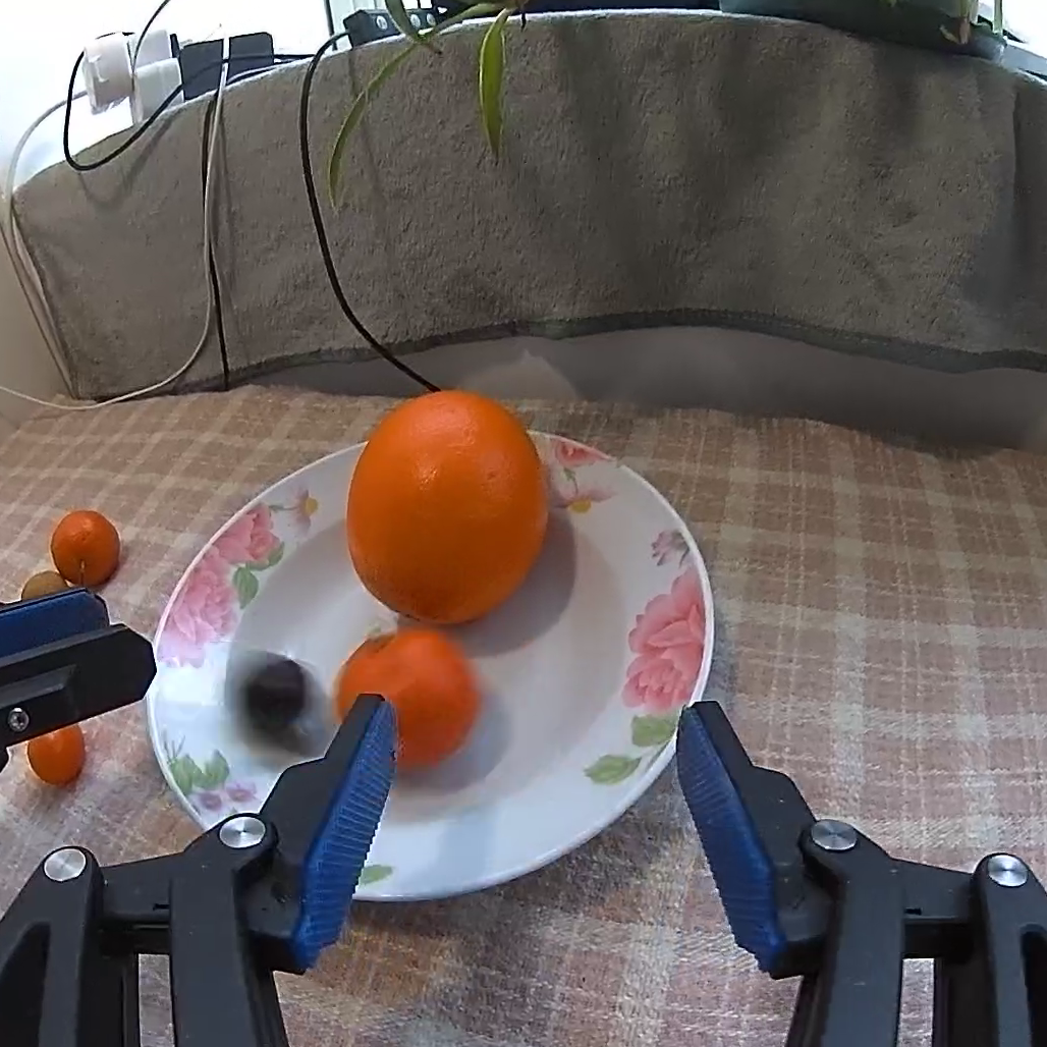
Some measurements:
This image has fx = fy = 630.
[request] Using the wrist camera's axes, express the position of the large smooth orange near x=445, y=500 relative to the flowered plate near x=592, y=661 as left/right, up/down and forward/back distances. In cm, please.
[reply] left: 4.2 cm, up: 4.7 cm, back: 1.2 cm
[request] Judging by the image, which way, down or up, should the large smooth orange near x=445, y=500 go to reach the small orange fruit near x=423, y=674?
[reply] down
[request] Is the large smooth orange near x=445, y=500 under 8 cm wide?
[reply] yes
